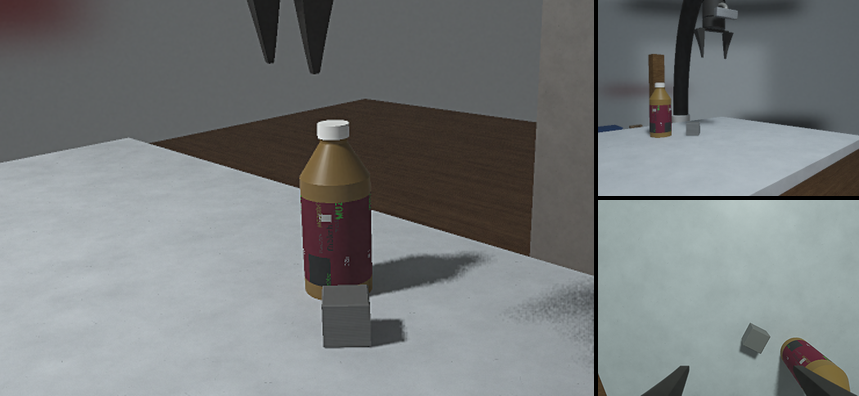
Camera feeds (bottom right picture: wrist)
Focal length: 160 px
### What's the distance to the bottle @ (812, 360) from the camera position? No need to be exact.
around 264 mm

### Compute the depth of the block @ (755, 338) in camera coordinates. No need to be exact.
around 320 mm

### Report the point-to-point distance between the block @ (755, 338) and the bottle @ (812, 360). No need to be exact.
around 103 mm

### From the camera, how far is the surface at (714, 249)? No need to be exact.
around 340 mm

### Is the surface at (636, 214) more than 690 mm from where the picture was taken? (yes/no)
no

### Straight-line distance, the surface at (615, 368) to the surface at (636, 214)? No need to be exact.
around 339 mm

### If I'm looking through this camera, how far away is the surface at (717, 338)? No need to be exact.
around 362 mm

